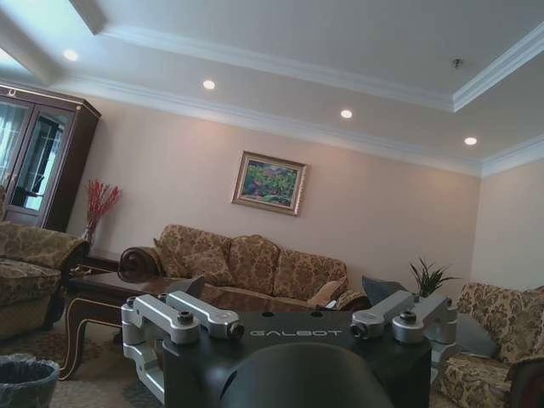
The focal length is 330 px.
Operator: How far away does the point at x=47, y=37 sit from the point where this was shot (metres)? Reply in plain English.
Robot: The point at x=47, y=37 sits 3.380m from the camera.
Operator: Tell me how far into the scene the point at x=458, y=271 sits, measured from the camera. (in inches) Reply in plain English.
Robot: The camera sees the point at x=458, y=271 at a depth of 156.4in.
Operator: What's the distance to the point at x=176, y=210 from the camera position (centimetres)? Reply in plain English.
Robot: The point at x=176, y=210 has a depth from the camera of 393.0cm.
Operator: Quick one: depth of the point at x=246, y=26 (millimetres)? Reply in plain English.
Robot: The z-distance from the camera to the point at x=246, y=26 is 2783mm.
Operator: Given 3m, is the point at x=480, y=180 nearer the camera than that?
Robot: no
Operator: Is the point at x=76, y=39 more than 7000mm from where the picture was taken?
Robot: no
